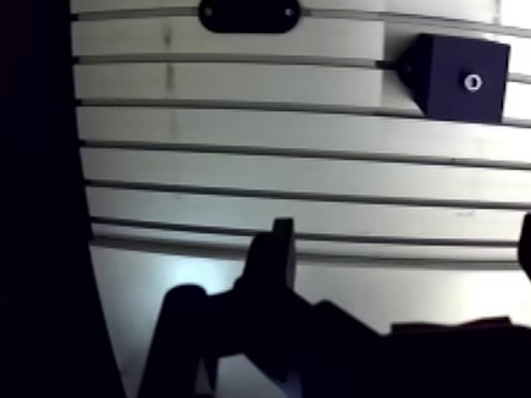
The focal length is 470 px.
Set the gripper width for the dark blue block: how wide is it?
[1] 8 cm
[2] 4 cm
[1] 8 cm

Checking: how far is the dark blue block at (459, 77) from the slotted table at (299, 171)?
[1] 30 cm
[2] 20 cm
[2] 20 cm

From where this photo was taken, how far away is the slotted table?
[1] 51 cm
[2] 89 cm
[1] 51 cm

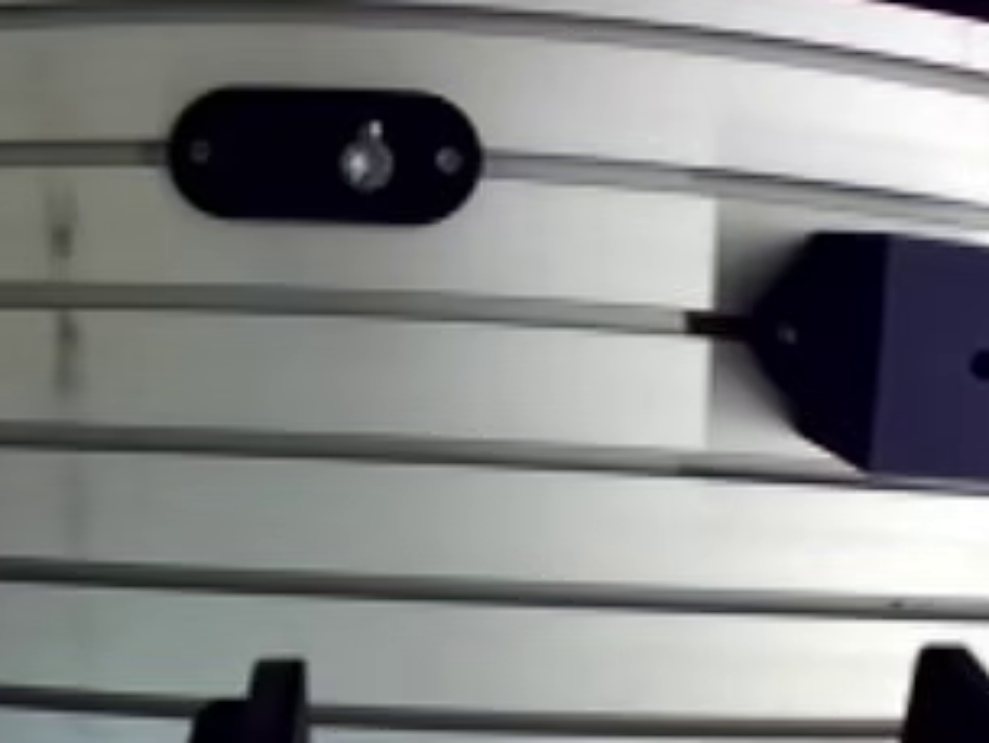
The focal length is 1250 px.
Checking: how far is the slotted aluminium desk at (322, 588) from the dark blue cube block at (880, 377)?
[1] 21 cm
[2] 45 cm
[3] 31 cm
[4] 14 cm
[1] 21 cm

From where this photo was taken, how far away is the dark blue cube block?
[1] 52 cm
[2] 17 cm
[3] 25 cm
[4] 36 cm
[4] 36 cm

